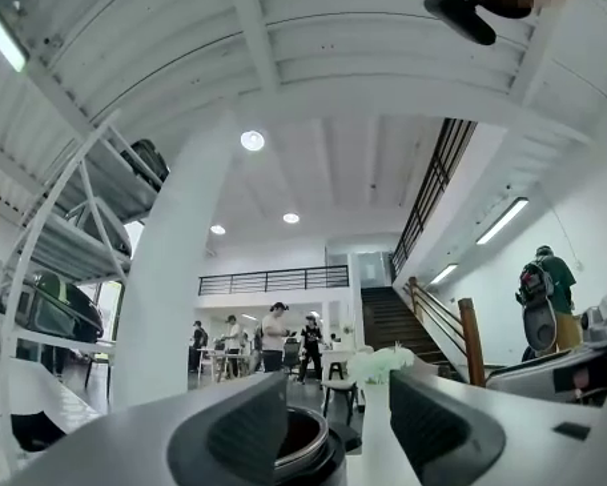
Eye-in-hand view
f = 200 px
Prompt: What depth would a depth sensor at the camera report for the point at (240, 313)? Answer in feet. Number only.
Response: 22

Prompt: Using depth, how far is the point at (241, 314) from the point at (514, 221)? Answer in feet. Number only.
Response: 25

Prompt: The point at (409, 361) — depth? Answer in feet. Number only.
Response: 1

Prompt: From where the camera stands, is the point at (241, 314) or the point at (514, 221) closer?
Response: point at (514, 221)

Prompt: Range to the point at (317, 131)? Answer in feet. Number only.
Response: 16

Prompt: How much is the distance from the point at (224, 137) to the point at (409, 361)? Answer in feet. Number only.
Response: 5

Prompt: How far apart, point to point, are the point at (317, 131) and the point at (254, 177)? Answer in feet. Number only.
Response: 7

